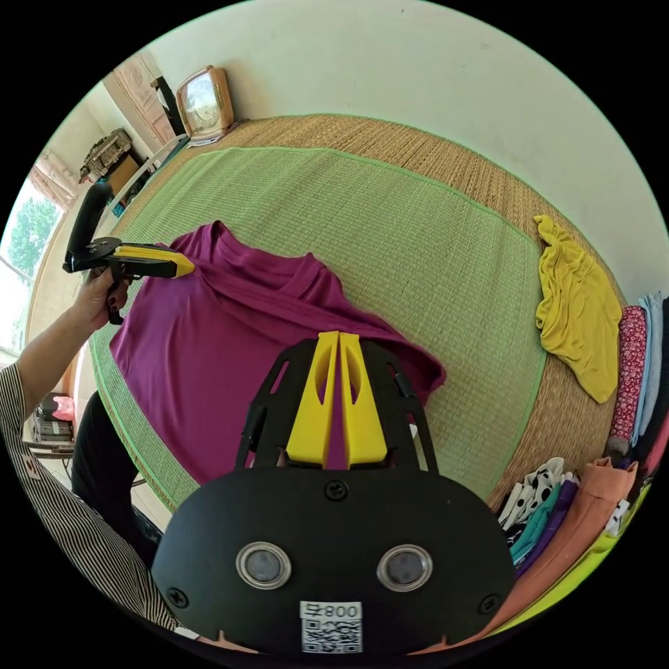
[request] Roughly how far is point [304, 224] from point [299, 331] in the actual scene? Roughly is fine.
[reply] 17 cm
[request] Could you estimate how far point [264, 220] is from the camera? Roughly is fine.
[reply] 28 cm
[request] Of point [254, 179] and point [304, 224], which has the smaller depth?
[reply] point [304, 224]
